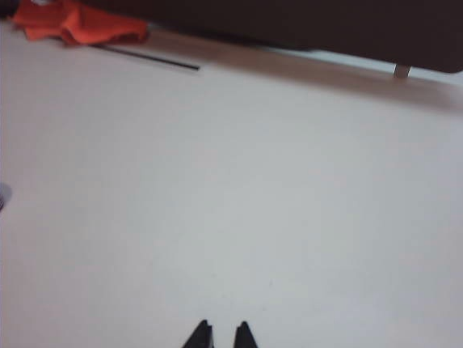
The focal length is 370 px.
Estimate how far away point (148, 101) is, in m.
0.528
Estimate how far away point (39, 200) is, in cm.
36.5
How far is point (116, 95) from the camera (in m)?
0.538
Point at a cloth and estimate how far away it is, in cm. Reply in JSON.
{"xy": [74, 23], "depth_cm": 66.5}
